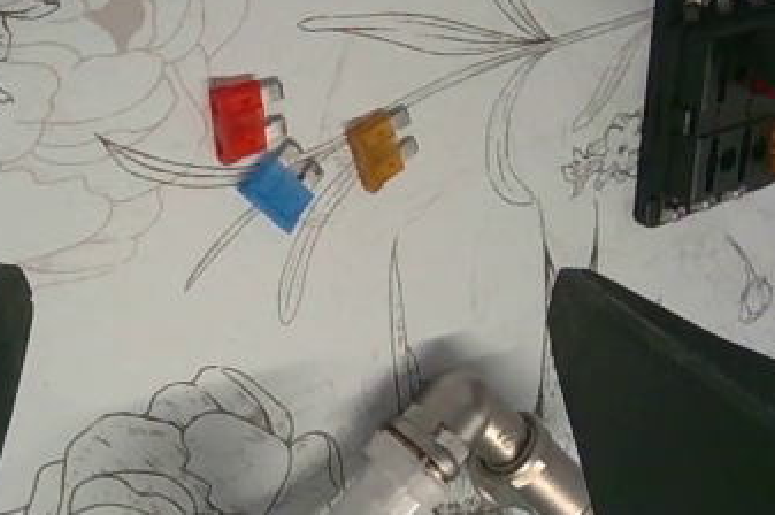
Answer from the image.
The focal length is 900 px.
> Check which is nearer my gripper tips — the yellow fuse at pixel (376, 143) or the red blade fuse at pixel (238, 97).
The red blade fuse
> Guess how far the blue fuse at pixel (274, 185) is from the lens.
9.0 inches
